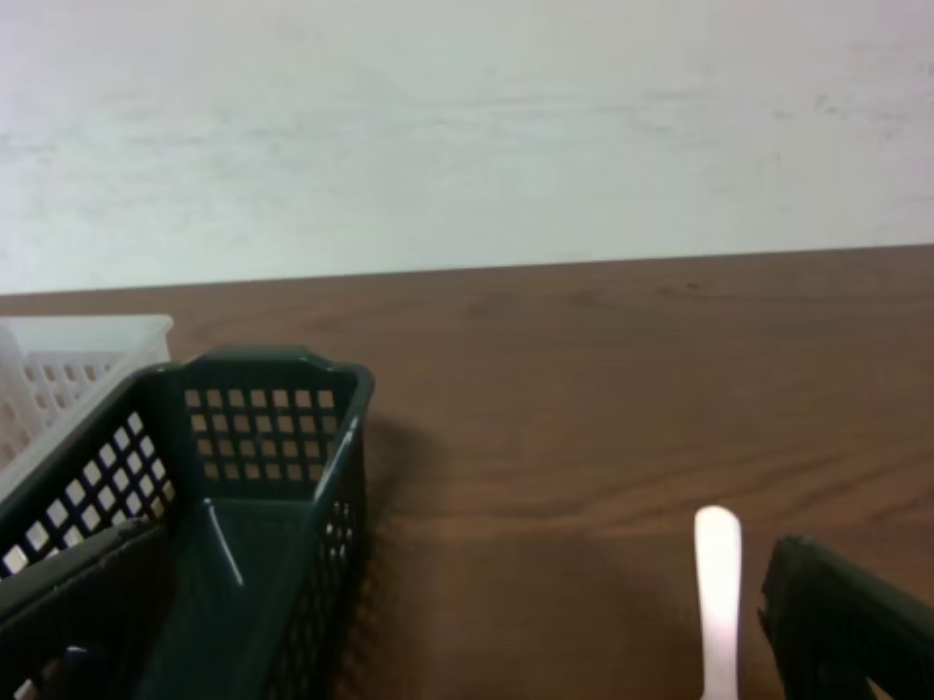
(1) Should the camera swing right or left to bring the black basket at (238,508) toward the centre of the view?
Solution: Left.
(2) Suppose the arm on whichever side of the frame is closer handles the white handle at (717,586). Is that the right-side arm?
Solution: Yes.
